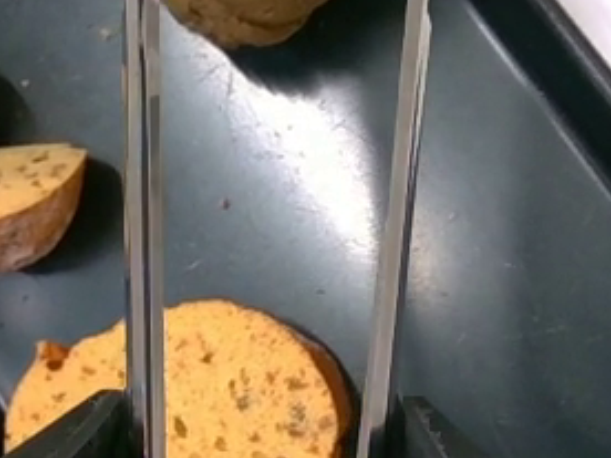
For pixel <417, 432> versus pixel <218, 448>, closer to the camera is pixel <417, 432>.
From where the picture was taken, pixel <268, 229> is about 28.6 centimeters away.
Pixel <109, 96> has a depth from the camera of 30.5 centimeters.
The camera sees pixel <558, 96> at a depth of 26.4 centimeters.
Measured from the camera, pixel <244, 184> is 29.0 centimeters away.
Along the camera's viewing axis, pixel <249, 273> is 28.7 centimeters out.
